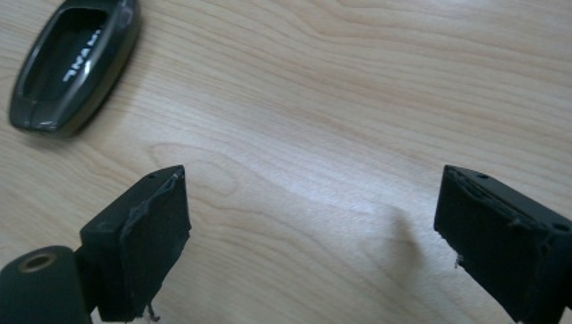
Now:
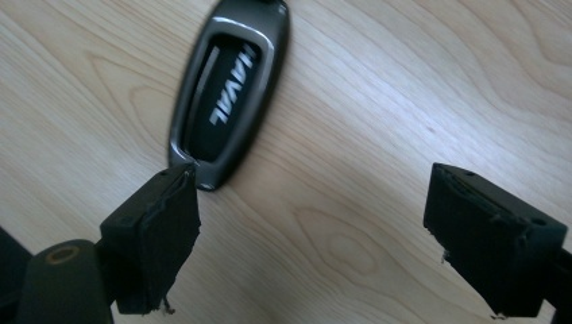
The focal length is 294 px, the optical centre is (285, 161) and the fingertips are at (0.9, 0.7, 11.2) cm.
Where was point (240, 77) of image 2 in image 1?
[92, 43]
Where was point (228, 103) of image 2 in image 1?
[80, 61]
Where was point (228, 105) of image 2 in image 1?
[79, 63]
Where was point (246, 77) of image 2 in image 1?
[94, 42]
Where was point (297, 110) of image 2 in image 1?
[150, 68]
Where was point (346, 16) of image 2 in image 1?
[189, 5]
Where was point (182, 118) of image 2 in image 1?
[30, 73]
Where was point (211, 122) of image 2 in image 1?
[64, 80]
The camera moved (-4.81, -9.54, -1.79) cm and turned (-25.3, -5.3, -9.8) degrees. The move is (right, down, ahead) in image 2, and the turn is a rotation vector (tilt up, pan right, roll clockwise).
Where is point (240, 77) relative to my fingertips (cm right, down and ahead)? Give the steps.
Match in image 1: (92, 43)
Lens distortion: small
Without the rotation = (92, 43) rotated by (25.3, 5.3, 9.8) degrees = (107, -185)
Disparity in y = -185 − 77 = -262 px
Pixels from centre = -185 − 161 = -346 px
Depth = (focal length × move down − pixels from centre × move ahead) ÷ disparity = (294 × (-9.54) − (-346) × (-1.79)) ÷ (-262) = (-2804.76 − 619.34) ÷ (-262) = -3424.1 ÷ (-262) = 13.1 cm
Right of the camera = (x − centre x) × depth ÷ focal length = (240 − 285) × 13.1 ÷ 294 = -2.0 cm
Down from the camera = (y − centre y) × depth ÷ focal length = (77 − 161) × 13.1 ÷ 294 = -3.7 cm
From the fingertips = (right, down, depth) − fingertips = (-2.0, -3.7, 13.1) − (0.9, 0.7, 11.2) = (-2.9, -4.4, 1.9) cm
Between the fingers? no
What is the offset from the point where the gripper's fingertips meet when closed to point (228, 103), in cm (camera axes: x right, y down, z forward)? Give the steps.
Match in image 1: (80, 61)
Lens distortion: small
Without the rotation = (80, 61) rotated by (25.3, 5.3, 9.8) degrees = (95, -155)
Disparity in y = -155 − 103 = -258 px
Pixels from centre = -155 − 161 = -316 px
Depth = (focal length × move down − pixels from centre × move ahead) ÷ disparity = (294 × (-9.54) − (-316) × (-1.79)) ÷ (-258) = (-2804.76 − 565.64) ÷ (-258) = -3370.4 ÷ (-258) = 13.1 cm
Right of the camera = (x − centre x) × depth ÷ focal length = (228 − 285) × 13.1 ÷ 294 = -2.5 cm
Down from the camera = (y − centre y) × depth ÷ focal length = (103 − 161) × 13.1 ÷ 294 = -2.6 cm
From the fingertips = (right, down, depth) − fingertips = (-2.5, -2.6, 13.1) − (0.9, 0.7, 11.2) = (-3.4, -3.3, 1.9) cm
Between the fingers? no
